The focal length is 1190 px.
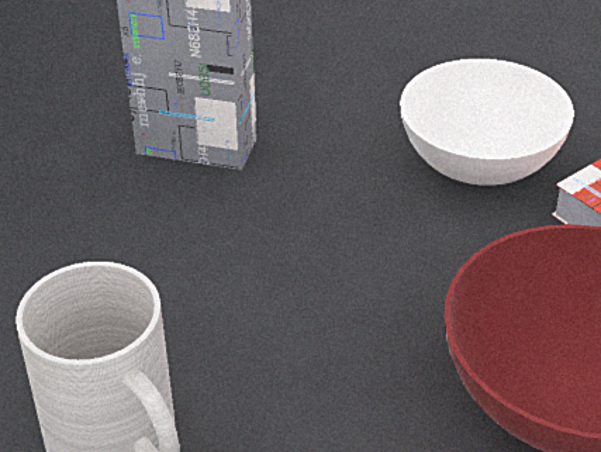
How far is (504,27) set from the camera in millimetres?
1012

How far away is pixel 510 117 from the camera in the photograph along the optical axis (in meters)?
0.892

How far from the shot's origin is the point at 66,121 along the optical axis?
3.012 ft

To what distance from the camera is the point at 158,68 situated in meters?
0.828

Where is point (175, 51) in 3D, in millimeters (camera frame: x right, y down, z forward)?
(-86, -120, 814)

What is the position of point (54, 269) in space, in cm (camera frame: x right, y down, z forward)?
(-16.5, 2.9, 79.3)

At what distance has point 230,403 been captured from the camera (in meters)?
0.705

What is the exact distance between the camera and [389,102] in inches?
36.71

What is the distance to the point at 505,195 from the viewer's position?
0.846 m

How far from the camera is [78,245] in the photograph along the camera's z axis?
2.659ft

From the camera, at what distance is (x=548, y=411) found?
0.693 metres

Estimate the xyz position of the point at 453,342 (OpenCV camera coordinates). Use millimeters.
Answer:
(84, 64, 657)

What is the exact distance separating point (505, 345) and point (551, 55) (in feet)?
1.116
